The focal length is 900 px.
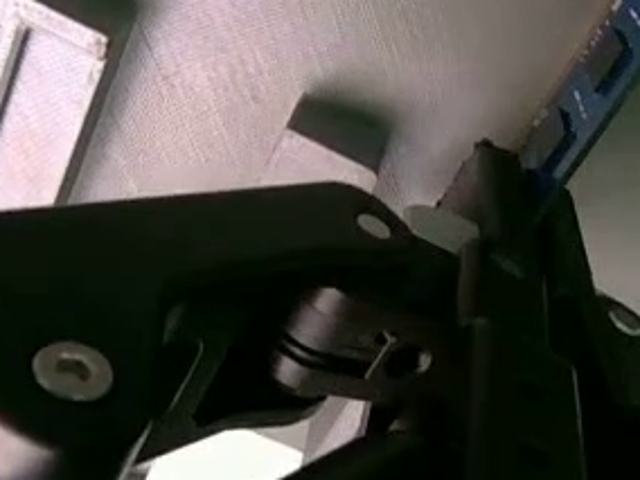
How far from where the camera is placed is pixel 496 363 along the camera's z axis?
95 millimetres

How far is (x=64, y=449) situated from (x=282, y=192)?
0.05 m

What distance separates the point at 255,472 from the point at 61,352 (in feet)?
0.46

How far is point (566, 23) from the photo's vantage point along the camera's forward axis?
144mm

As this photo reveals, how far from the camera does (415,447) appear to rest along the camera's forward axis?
0.291 feet

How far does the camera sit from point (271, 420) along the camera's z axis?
0.11m

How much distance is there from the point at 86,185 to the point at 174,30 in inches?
1.40

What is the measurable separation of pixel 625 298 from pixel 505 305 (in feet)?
0.22

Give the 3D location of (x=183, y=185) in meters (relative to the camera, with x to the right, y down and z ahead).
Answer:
(-0.024, -0.010, 0.169)

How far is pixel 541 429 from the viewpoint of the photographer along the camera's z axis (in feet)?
0.29

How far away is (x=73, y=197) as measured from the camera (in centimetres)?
17.3

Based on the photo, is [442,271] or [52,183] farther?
[52,183]

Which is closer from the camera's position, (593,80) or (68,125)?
(593,80)

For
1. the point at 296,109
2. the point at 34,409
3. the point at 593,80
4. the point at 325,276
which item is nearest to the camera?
the point at 34,409

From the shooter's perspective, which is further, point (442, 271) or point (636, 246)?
point (636, 246)

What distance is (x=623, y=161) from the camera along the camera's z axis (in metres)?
0.15

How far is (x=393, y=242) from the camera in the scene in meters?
0.12

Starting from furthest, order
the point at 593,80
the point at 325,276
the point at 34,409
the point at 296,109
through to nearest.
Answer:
1. the point at 296,109
2. the point at 593,80
3. the point at 325,276
4. the point at 34,409

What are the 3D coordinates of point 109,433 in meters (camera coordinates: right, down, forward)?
(-0.017, 0.016, 0.074)

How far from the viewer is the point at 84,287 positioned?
8.7 centimetres

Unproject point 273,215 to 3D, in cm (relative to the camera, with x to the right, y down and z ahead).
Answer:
(-0.5, -0.3, 11.1)

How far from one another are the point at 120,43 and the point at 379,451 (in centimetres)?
9.3
